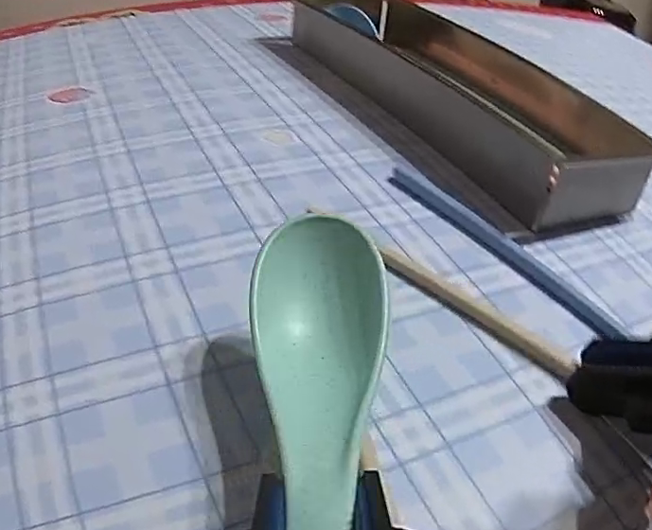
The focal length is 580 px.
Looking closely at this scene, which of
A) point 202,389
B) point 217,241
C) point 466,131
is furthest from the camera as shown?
point 466,131

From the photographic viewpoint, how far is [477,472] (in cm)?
15.3

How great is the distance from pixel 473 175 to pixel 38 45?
367 millimetres

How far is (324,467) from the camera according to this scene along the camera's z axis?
11.6 cm

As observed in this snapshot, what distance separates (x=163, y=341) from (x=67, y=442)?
0.047m

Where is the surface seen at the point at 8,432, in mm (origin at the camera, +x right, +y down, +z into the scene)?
(-93, 46, 146)

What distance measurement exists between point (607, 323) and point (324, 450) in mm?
140

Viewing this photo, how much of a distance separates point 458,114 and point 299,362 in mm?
184

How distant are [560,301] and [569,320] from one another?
0.035 ft

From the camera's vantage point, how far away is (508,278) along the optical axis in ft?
0.740

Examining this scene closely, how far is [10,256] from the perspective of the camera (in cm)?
20.8

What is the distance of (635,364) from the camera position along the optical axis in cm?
16.6

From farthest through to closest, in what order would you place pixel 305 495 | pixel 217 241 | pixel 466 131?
pixel 466 131
pixel 217 241
pixel 305 495

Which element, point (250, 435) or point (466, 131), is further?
point (466, 131)

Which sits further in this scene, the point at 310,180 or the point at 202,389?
the point at 310,180

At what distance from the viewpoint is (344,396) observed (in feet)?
0.435

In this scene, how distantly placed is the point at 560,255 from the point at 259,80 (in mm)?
220

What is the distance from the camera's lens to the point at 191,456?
14.9 cm

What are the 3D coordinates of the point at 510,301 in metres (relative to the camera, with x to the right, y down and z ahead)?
(0.070, 0.013, 0.214)

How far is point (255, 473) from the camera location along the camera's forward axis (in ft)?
0.481

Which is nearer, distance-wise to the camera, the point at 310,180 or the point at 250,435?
the point at 250,435

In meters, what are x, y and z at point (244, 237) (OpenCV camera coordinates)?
(-0.032, -0.011, 0.228)

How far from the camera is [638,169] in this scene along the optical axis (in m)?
0.260
